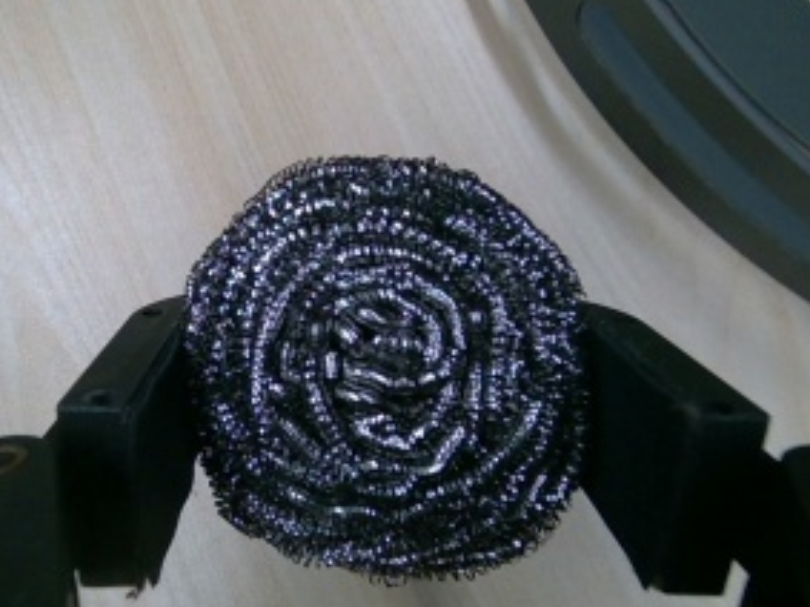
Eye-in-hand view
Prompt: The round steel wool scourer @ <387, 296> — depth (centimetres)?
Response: about 8 centimetres

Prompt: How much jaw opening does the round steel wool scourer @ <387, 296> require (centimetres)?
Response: about 5 centimetres

